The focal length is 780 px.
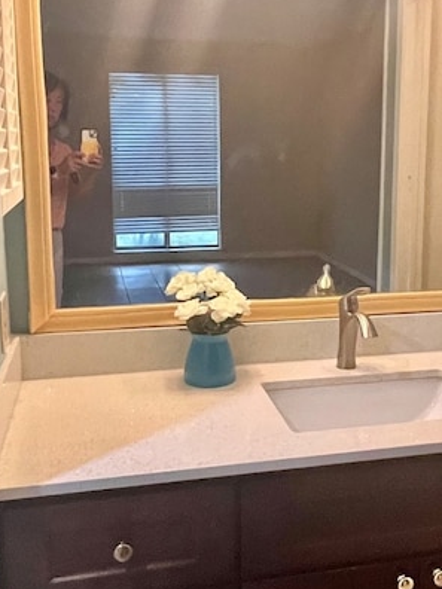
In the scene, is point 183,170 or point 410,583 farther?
point 183,170

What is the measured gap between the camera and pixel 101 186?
172cm

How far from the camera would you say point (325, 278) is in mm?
1843

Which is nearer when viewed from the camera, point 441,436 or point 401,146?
point 441,436

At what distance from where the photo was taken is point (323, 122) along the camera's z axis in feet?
5.83

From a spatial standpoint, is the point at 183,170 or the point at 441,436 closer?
the point at 441,436

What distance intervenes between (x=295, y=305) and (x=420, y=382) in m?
0.34

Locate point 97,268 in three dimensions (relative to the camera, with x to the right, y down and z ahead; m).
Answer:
(-0.27, -0.06, 1.74)

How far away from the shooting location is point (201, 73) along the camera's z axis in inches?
67.6

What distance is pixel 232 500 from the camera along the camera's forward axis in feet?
4.33

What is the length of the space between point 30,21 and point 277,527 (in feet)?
3.61

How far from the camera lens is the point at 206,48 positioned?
1.70m

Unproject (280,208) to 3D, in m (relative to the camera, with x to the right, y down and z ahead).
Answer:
(0.14, -0.20, 1.79)

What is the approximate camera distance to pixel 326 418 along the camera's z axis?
1.74m

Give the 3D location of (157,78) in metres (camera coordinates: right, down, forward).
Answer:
(-0.14, -0.47, 1.70)

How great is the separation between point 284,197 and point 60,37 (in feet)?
1.92

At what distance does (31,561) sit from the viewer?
129 centimetres

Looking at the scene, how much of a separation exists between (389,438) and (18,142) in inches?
35.8

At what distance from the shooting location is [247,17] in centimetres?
171

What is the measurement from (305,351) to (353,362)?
0.12 m

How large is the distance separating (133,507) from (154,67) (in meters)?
0.92
